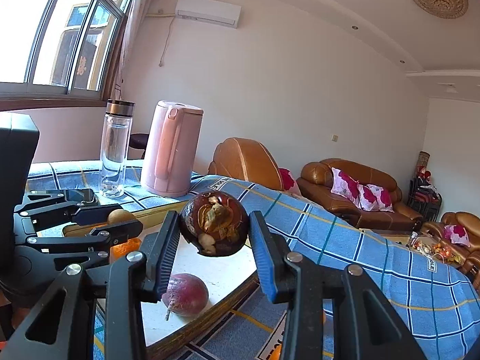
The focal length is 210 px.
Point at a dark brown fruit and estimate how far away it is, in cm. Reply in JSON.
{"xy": [214, 219], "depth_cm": 10.7}
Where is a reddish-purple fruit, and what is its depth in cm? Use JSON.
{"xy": [186, 296], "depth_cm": 18.1}
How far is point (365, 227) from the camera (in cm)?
182.2
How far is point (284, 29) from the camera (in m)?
2.268
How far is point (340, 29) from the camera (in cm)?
223.4
